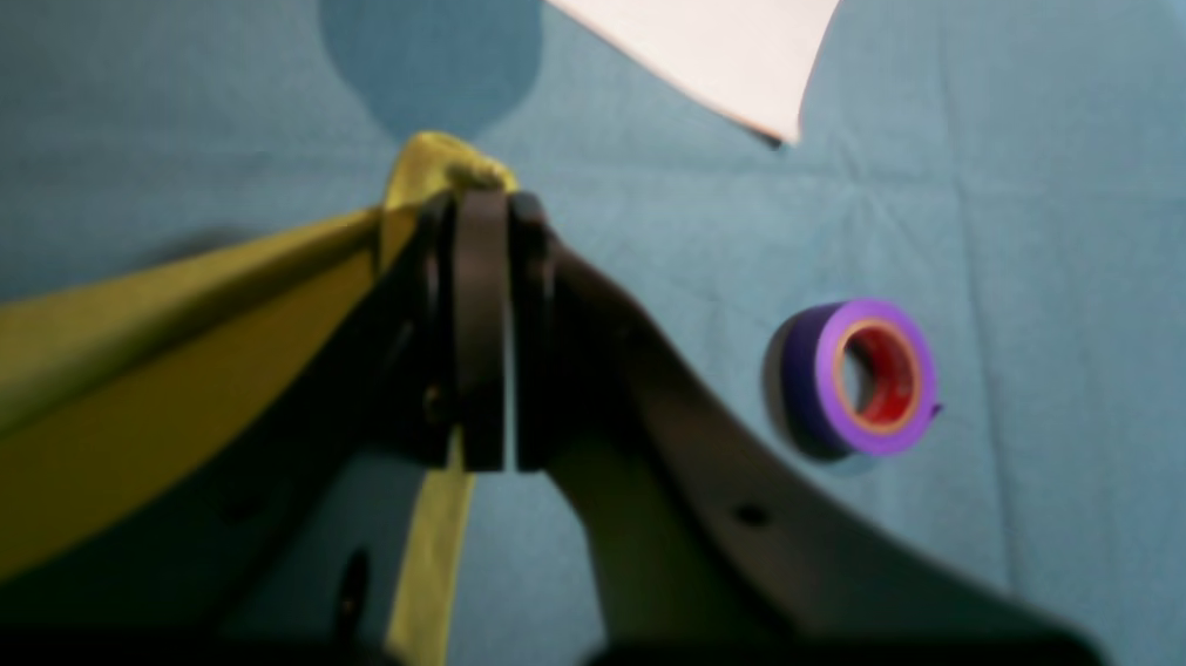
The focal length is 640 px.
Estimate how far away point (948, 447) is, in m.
0.234
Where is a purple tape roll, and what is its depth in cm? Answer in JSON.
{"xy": [865, 327], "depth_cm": 20.8}
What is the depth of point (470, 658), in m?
0.162
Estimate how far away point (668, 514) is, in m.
0.061
